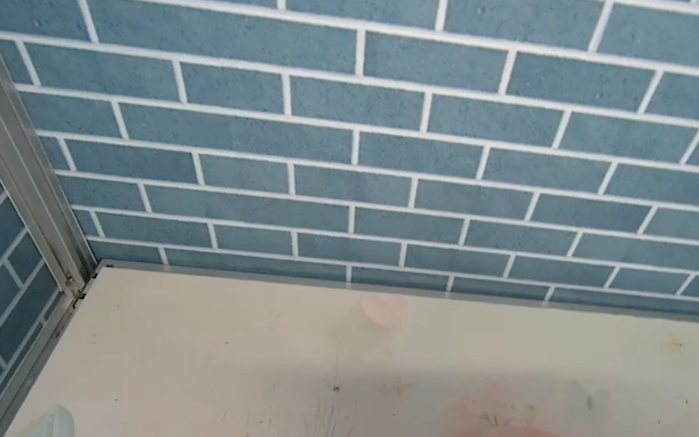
| point (632, 141) depth (from camera) | 431 millimeters |
| which farther point (85, 361) or point (108, 269) | point (108, 269) |
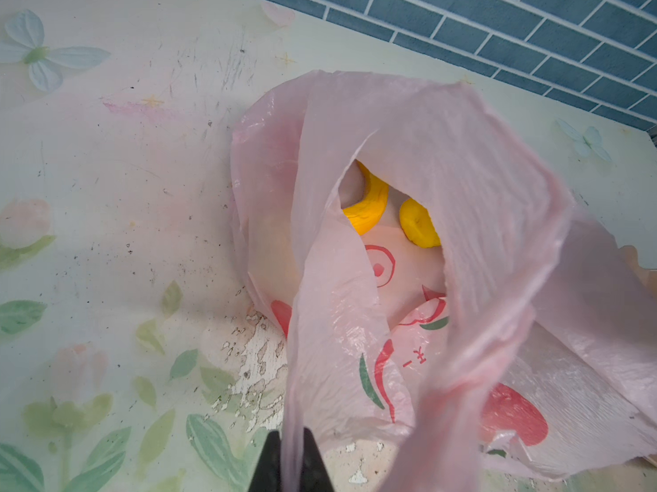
| point (121, 3) depth (from camera) | 377 millimeters |
| which farther point (219, 476) or point (414, 57) | point (414, 57) |
